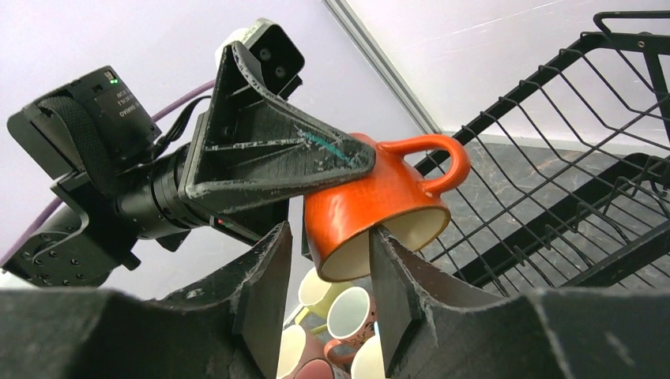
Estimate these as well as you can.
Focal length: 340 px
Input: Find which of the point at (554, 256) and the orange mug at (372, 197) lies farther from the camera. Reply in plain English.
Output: The point at (554, 256) is further away.
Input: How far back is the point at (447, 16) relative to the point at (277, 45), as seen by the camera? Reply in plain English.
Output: Around 320 millimeters deeper.
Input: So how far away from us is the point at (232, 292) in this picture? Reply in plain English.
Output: 74 millimeters, roughly.
